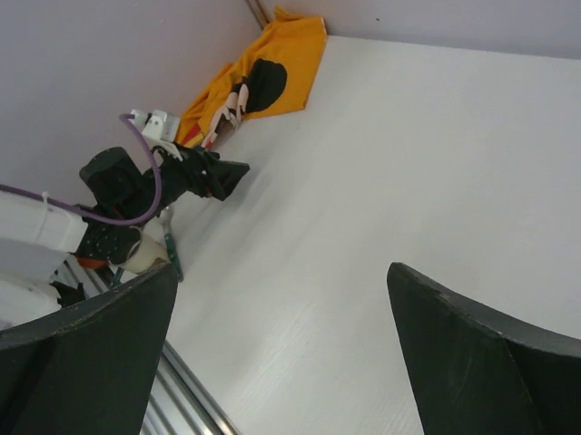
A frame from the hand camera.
Operator: How far away does pixel (16, 72) sit from the point where this was shot? I need it in inches.
Robot: roughly 24.7 inches
Operator: From where this photo was taken, how far away is pixel (36, 134)? I need it in inches.
Robot: roughly 26.9 inches
Operator: please estimate depth for pixel (58, 254)
I need it in inches.
Robot: roughly 31.8 inches
Operator: How far off is pixel (87, 245) from pixel (16, 72)? I need it in inches.
Robot: roughly 14.8 inches
Operator: From where this photo was taken, how far away is pixel (207, 84)? I need it in inches.
Robot: roughly 35.0 inches
Operator: what is distance of pixel (273, 336) to the camera
I need it in inches.
Robot: roughly 19.9 inches
Operator: whats closer to the camera pixel (171, 332) or pixel (87, 245)
Robot: pixel (87, 245)
